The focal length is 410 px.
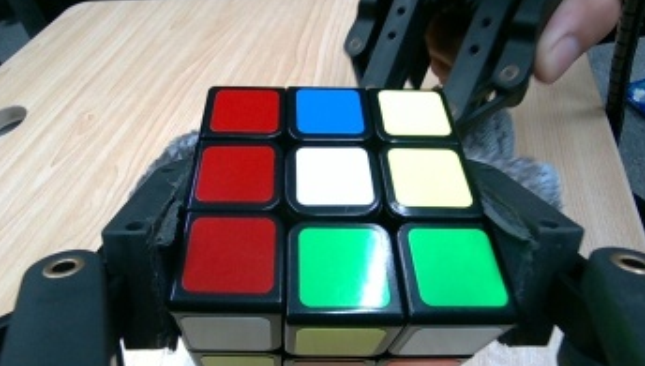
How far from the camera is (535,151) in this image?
283 millimetres

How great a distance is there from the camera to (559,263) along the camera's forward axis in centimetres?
7.7

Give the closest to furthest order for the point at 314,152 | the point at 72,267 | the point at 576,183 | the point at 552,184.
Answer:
the point at 72,267 < the point at 314,152 < the point at 552,184 < the point at 576,183

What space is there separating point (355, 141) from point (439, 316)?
41 mm

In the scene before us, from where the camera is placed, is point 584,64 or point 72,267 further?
point 584,64

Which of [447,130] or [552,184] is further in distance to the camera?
[552,184]

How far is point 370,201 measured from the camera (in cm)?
8.3

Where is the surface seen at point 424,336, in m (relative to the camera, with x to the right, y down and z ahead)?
(0.019, 0.029, 0.076)

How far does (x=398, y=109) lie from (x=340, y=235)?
0.038 meters

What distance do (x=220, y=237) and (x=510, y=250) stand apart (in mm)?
56

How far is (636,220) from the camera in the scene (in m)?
0.240

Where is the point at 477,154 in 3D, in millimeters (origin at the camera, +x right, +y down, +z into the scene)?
(56, -10, 151)

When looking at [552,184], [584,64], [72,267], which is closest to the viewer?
[72,267]

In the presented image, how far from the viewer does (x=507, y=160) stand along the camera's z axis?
0.471 feet

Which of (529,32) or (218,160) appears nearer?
(218,160)

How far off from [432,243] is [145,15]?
1.715 feet

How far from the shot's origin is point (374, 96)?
0.103 metres

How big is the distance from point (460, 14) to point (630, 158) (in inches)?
48.52

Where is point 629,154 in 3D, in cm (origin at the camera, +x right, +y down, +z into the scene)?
(82.6, -7.5, 115.2)

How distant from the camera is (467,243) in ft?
0.262

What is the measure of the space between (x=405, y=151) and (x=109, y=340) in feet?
0.222

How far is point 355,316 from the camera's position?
70 mm

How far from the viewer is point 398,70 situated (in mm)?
169
